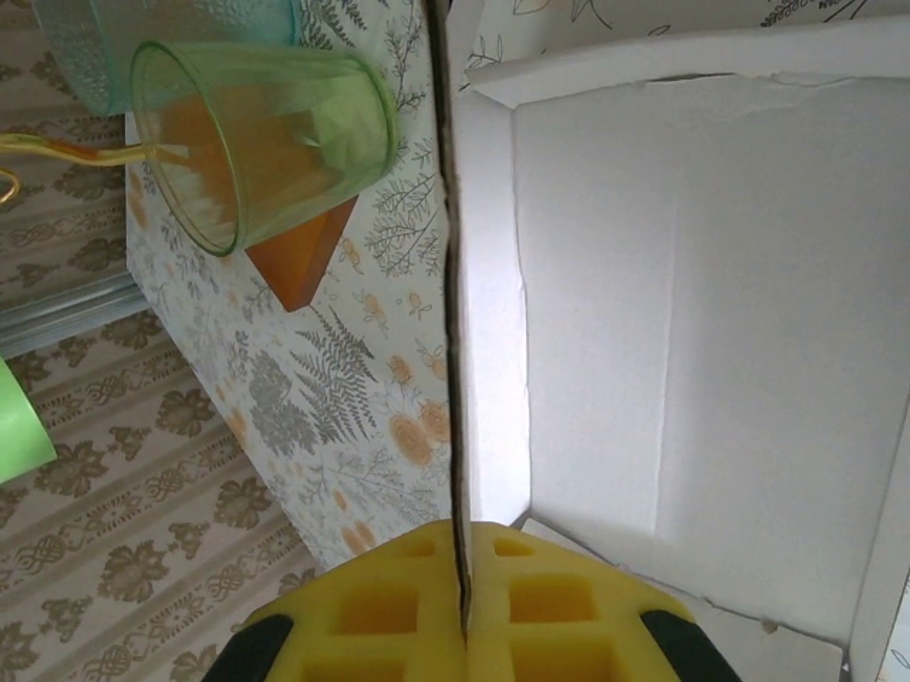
With x increasing rightward, is the step dx from the paper box near (x=687, y=205) to the image centre positive?
1. no 2. yes
-> 1. no
Is the green cup near (x=263, y=135)'s pixel x-coordinate greater than half the image width?
1. no 2. yes
-> 1. no
Which side of the image centre has room free of the green cup near (x=263, y=135), left or right?
1. right 2. left
-> 1. right
